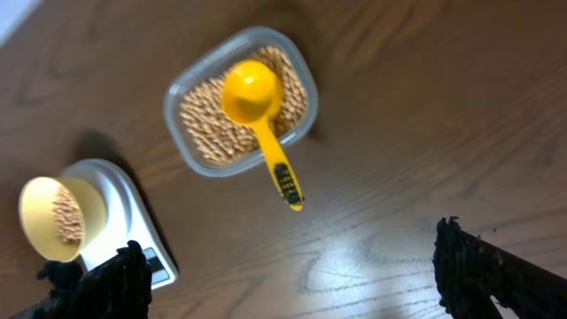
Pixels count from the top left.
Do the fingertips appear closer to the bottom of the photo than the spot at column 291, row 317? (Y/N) N
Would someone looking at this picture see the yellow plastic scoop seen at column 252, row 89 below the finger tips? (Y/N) N
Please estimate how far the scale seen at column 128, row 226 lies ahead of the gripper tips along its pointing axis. 10 in
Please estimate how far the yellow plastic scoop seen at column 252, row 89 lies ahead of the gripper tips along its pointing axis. 9 in
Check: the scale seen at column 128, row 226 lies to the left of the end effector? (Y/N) Y
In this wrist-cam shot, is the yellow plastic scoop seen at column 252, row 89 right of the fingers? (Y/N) N
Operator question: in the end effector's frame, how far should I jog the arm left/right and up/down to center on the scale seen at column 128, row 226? 9 in to the left / 7 in down
